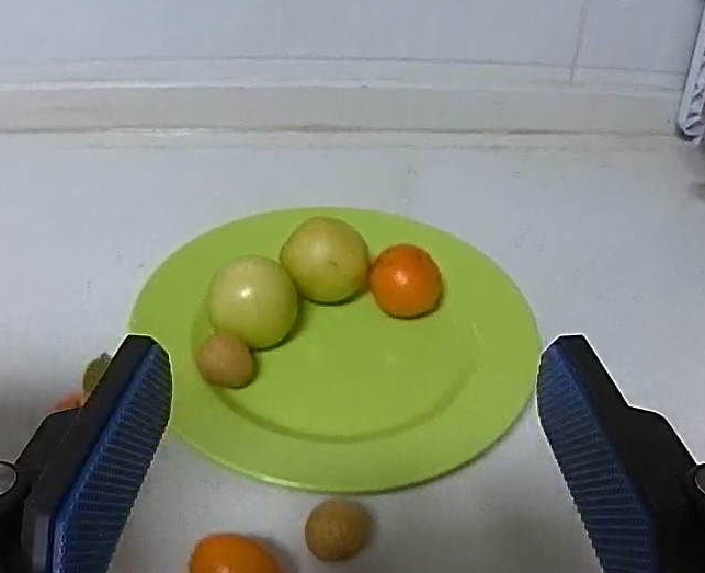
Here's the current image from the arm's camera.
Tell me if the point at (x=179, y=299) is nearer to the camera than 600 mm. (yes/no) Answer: Yes.
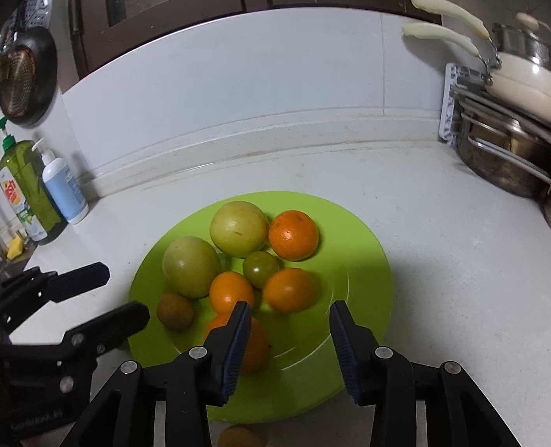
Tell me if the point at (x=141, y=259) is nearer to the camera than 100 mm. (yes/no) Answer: No.
